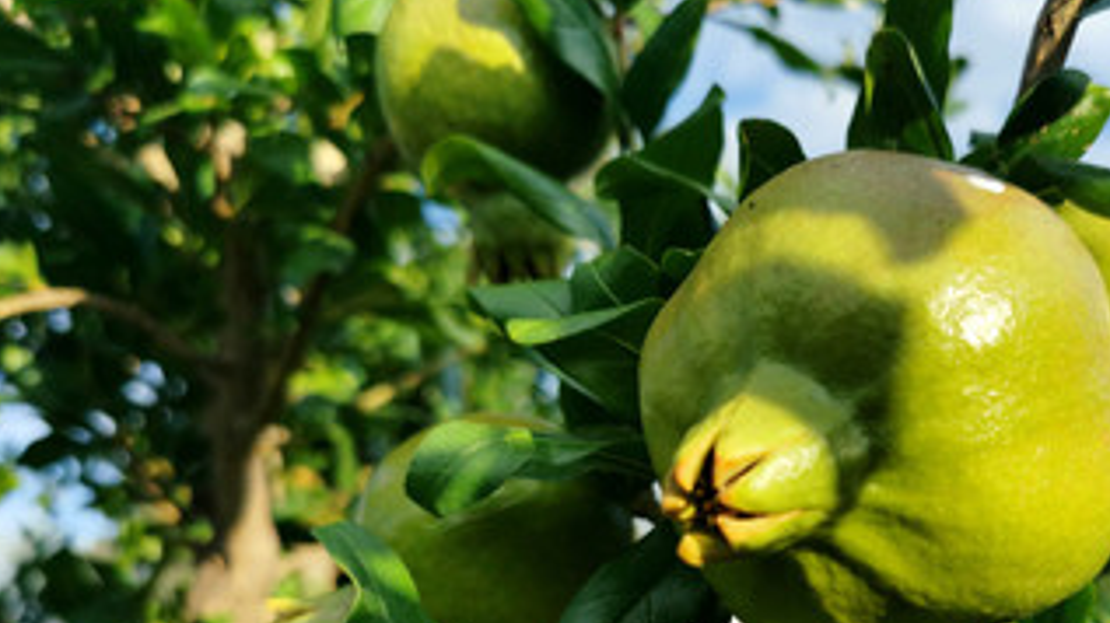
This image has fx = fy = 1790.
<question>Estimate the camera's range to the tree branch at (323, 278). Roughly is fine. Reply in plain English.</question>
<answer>Looking through the camera, the tree branch at (323, 278) is about 57 cm away.</answer>
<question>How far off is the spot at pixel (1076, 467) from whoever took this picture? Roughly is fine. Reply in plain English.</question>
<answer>The distance from the camera to the spot at pixel (1076, 467) comes out to 30 cm.</answer>
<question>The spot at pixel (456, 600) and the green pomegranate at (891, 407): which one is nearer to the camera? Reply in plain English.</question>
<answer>Of the spot at pixel (456, 600) and the green pomegranate at (891, 407), the camera is closer to the green pomegranate at (891, 407).</answer>
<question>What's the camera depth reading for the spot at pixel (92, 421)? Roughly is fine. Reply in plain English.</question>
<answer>The image puts the spot at pixel (92, 421) at a depth of 67 cm.</answer>
